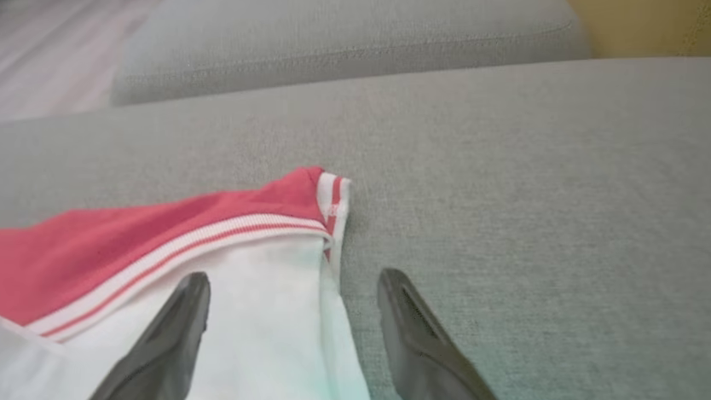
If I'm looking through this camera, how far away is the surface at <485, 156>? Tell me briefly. Around 216 mm.
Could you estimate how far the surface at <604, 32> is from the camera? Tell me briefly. Approximately 535 mm.
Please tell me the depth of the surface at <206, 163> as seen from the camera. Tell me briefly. Somewhere near 221 mm.
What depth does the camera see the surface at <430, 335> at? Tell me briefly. The surface at <430, 335> sits about 85 mm away.
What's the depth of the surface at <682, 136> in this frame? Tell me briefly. About 230 mm from the camera.
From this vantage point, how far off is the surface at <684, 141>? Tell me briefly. Close to 226 mm.
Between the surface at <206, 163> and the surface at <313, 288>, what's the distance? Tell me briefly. It's about 119 mm.
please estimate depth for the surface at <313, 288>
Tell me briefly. About 135 mm from the camera.
